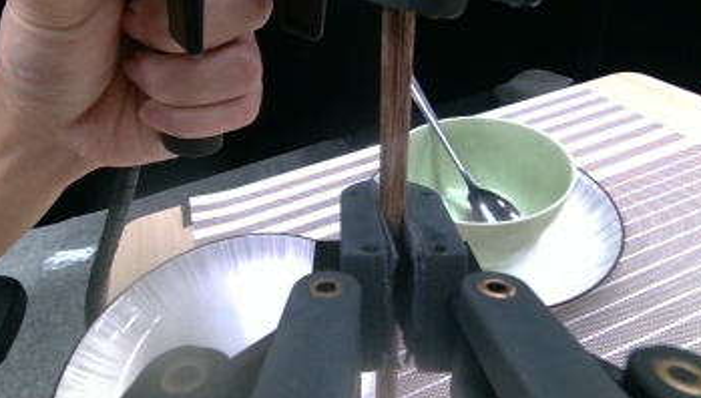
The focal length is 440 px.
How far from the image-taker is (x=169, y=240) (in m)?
0.377

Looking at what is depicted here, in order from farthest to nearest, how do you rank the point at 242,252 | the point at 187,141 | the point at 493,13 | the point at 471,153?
the point at 493,13, the point at 471,153, the point at 242,252, the point at 187,141

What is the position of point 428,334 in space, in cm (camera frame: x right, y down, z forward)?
(1.4, 2.4, 7.9)

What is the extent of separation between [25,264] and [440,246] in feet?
5.433

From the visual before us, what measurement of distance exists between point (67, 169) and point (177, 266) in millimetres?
119

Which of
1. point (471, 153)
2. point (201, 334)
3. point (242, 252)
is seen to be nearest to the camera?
point (201, 334)

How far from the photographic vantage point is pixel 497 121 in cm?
32.3

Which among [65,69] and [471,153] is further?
[471,153]

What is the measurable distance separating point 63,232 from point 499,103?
1.602 meters

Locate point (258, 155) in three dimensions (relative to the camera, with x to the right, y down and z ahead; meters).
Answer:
(-0.299, -0.140, 1.409)

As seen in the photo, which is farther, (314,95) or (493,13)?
(493,13)

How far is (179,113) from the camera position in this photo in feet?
0.558

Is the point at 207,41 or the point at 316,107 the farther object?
the point at 316,107

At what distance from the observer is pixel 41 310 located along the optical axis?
1.197 meters

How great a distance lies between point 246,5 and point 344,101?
50.13 inches

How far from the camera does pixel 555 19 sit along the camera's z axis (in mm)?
1508

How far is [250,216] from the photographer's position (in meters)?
0.389

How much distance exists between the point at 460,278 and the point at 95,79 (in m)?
0.155

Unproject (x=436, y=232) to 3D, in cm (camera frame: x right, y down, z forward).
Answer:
(1.7, 0.6, 8.6)

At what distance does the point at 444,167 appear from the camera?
13.51 inches

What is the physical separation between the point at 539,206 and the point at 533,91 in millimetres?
1466

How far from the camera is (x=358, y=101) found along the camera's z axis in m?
1.421

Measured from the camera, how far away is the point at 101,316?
26.5 cm
